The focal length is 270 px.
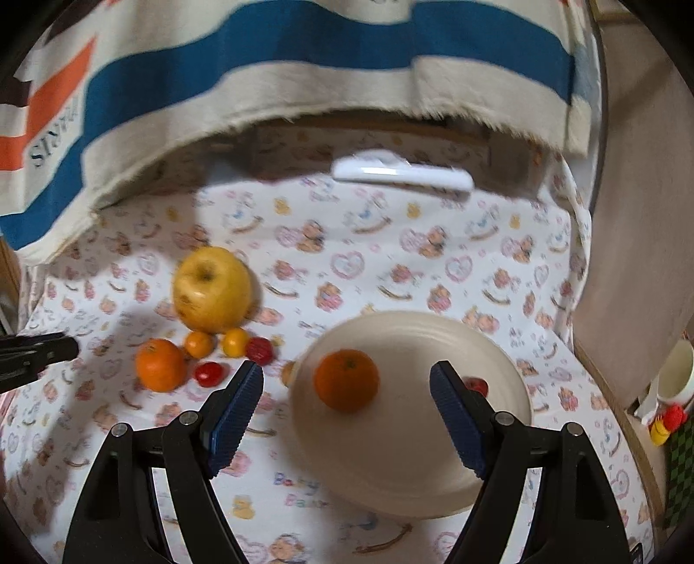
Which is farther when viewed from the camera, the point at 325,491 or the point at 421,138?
the point at 421,138

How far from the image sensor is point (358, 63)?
20.2cm

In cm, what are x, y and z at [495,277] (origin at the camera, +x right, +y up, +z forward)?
(18.4, 1.8, 29.3)

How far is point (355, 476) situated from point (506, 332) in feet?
0.830

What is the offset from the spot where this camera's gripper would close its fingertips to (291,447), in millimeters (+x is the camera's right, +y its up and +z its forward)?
(-42, -78, 41)

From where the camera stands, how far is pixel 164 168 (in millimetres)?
311

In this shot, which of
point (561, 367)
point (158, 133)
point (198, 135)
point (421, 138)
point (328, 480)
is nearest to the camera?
point (328, 480)

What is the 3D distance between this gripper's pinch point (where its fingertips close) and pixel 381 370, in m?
0.107

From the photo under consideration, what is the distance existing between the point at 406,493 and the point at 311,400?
0.100 meters

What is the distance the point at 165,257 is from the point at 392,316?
285 millimetres

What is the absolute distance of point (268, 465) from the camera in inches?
6.14

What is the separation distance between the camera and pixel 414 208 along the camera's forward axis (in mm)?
255

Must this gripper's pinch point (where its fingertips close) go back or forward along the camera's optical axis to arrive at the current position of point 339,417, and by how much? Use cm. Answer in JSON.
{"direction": "forward", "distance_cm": 5.8}

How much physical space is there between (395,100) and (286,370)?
11.64 inches

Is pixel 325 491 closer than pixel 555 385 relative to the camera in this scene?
Yes

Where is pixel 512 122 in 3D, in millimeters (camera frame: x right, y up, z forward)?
(133, 136, 151)

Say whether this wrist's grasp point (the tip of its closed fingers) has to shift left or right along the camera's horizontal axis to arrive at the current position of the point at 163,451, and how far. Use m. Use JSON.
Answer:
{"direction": "left", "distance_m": 0.051}

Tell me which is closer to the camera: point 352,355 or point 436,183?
point 352,355

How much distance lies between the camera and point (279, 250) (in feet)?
0.931

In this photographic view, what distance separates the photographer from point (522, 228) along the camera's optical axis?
0.268 m

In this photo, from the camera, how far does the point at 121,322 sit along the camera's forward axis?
10.42 inches

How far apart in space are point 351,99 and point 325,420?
300 mm

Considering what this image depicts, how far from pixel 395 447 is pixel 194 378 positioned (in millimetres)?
177

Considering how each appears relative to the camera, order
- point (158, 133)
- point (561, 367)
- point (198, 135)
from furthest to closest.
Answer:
point (561, 367) > point (198, 135) > point (158, 133)

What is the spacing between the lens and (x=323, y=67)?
6.73 inches

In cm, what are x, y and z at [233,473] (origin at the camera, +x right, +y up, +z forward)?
(-8.1, -13.0, 14.6)

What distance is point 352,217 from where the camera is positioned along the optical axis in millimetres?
260
